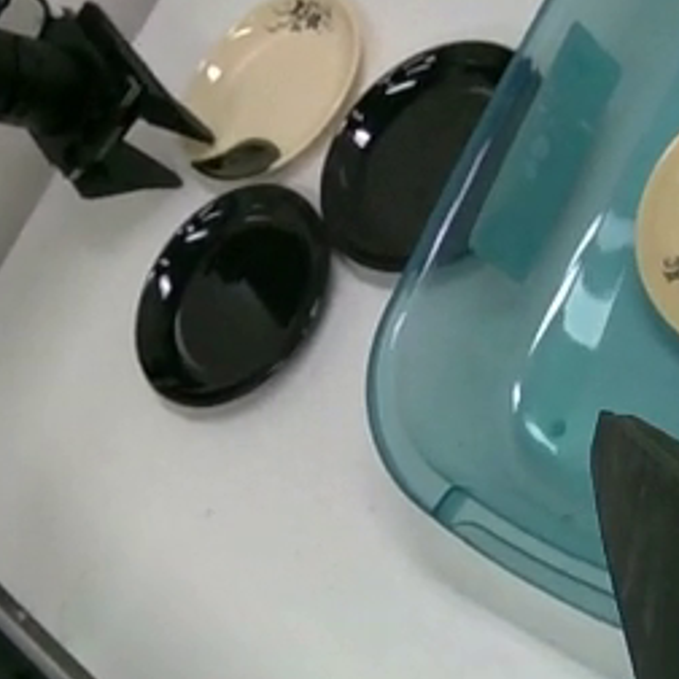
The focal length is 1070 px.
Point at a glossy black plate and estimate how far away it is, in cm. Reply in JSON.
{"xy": [233, 297], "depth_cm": 66.3}
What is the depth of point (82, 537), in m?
0.664
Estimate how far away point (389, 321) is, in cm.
48.5
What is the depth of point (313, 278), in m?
0.616
